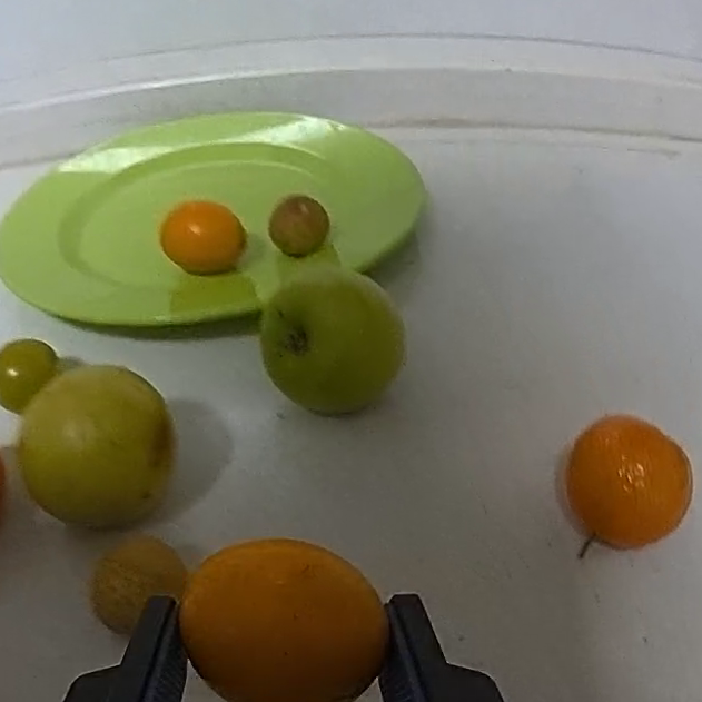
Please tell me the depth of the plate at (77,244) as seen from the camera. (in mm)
333 millimetres
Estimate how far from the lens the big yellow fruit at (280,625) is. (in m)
0.102 metres
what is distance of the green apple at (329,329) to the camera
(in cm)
21.4 centimetres
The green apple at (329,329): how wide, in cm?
4.8 centimetres
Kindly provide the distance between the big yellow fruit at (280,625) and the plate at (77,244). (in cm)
28.2 centimetres
